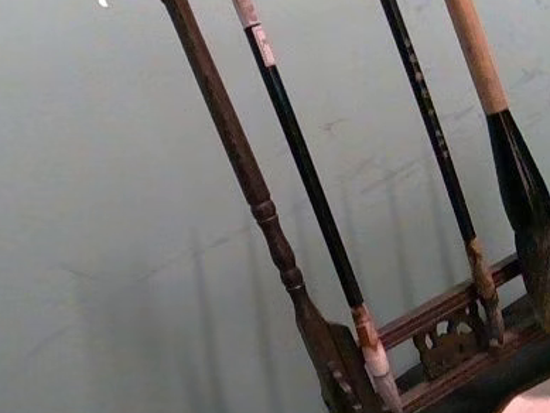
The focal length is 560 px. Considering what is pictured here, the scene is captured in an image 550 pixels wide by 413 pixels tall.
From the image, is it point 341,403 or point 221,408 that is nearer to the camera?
point 341,403

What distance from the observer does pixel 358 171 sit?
420 millimetres

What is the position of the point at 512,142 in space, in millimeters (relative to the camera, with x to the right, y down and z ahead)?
(105, -28, 251)

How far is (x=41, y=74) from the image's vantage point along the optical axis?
0.342 m

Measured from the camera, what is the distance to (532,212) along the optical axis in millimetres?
251

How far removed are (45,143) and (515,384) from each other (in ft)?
0.985

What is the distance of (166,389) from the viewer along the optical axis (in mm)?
376

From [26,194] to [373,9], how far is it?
0.275 m

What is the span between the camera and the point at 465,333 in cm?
27.5

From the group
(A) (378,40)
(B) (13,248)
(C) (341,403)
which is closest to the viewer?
(C) (341,403)

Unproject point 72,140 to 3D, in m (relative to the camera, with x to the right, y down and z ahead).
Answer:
(-0.128, -0.041, 0.351)

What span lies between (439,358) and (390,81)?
0.228 m

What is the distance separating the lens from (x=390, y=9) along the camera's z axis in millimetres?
264

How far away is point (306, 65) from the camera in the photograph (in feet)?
1.319

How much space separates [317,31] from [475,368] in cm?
25.2

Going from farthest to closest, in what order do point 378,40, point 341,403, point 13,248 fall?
1. point 378,40
2. point 13,248
3. point 341,403

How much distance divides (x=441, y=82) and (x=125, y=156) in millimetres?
247

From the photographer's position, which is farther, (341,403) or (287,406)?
(287,406)

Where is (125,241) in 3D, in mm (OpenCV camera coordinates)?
(-99, 23, 365)

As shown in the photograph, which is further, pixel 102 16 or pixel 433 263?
pixel 433 263

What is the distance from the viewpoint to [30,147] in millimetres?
342

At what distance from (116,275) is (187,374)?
85 millimetres

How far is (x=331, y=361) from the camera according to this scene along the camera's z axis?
0.230m
